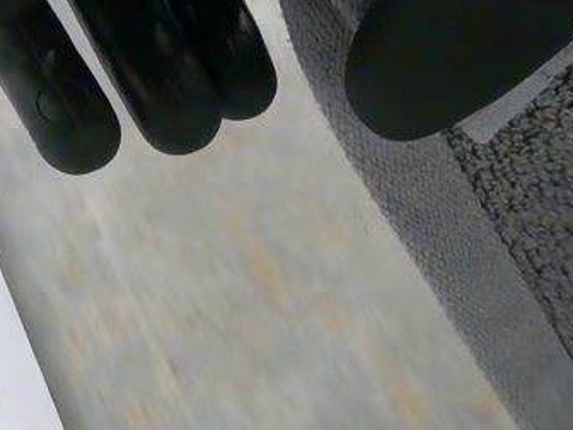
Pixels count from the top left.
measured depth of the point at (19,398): 56.9 cm.
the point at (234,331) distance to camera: 57.7 cm.
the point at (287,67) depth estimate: 63.1 cm.
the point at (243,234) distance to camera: 59.7 cm.
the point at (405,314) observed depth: 54.6 cm.
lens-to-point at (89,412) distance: 59.2 cm.
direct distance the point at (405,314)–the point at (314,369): 8.5 cm.
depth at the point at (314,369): 55.3 cm.
